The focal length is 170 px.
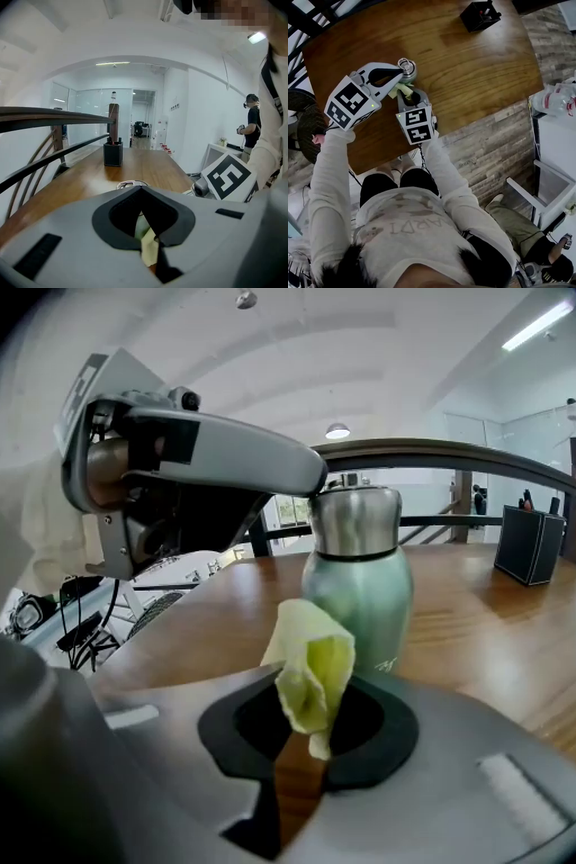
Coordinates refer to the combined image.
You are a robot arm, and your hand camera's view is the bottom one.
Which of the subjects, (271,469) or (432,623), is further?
(432,623)

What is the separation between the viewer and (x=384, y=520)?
72mm

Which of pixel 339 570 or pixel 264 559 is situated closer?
pixel 339 570

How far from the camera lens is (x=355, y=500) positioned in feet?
0.230

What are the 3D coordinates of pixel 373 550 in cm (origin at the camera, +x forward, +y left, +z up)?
(7.8, -4.2, 1.3)

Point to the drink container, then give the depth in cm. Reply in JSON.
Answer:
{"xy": [358, 584], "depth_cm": 7.9}

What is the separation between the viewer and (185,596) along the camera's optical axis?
36.4cm

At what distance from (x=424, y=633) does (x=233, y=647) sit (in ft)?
0.680

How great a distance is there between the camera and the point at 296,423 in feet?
13.870

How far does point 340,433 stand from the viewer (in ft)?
9.631

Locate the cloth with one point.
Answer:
(310,675)

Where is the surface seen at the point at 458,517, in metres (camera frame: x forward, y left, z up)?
(0.375, -0.540, 0.196)

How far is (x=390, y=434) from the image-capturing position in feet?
9.608

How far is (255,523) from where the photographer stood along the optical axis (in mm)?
615

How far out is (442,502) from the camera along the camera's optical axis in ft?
5.092

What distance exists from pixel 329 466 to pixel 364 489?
0.483 meters

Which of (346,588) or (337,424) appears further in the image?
(337,424)

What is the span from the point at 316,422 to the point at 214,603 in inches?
241.57

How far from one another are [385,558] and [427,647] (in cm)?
11.8
